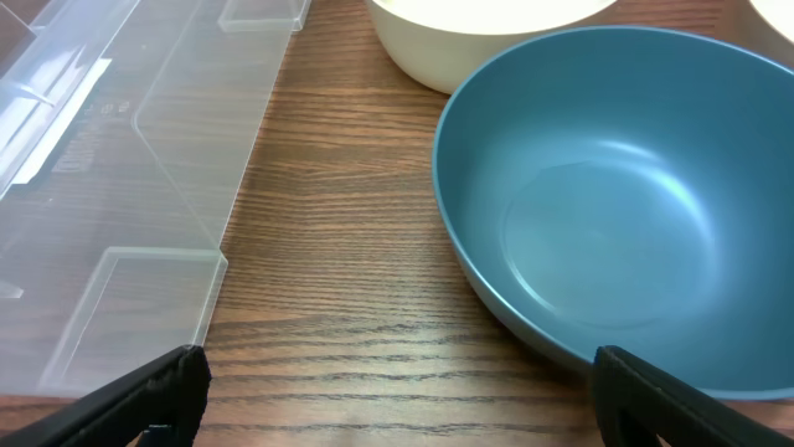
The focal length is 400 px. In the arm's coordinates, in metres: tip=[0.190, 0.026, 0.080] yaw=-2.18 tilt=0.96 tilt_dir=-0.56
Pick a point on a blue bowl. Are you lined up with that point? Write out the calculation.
Blue bowl: at (613, 153)
Spot straight below the gripper: (406, 408)
Offset right in the image: about 0.118 m
Offset up in the image: about 0.131 m
Image right, in the arm's axes = (cos(yaw), sin(yaw)) = (cos(-2.18), sin(-2.18)) = (-0.572, -0.820)
Image up, in the arm's axes = (-sin(yaw), cos(yaw)) = (0.820, -0.572)
Move = offset right * image right + offset up * image up = 0.118 * (-0.572, -0.820) + 0.131 * (0.820, -0.572) = (0.040, -0.172) m
New position = tip + move = (0.190, 0.026) + (0.040, -0.172) = (0.230, -0.146) m
Length of the move = sqrt(0.040^2 + (-0.172)^2) = 0.177 m
Lined up (within 0.02 m)? 0.177 >= 0.02, so no
